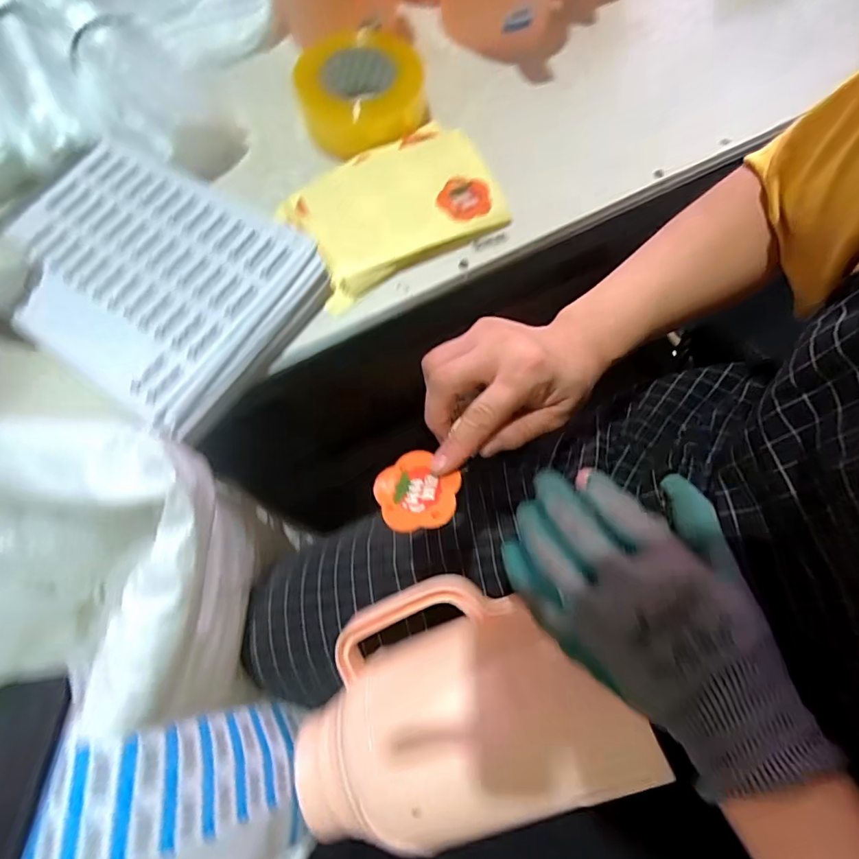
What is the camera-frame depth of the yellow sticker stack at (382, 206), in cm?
49.7
